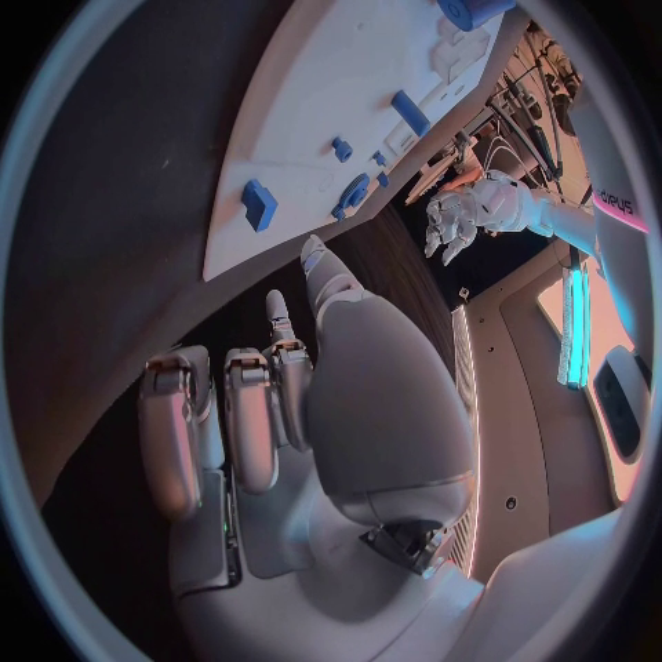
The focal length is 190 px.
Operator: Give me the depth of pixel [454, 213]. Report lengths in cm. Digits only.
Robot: 31.0
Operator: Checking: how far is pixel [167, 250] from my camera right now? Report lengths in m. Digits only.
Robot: 0.103
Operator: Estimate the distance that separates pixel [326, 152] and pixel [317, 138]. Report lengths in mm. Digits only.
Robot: 30
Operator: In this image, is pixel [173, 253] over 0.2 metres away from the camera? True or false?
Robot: False
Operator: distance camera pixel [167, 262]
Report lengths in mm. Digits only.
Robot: 111
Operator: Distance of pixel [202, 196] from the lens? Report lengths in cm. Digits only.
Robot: 9.8
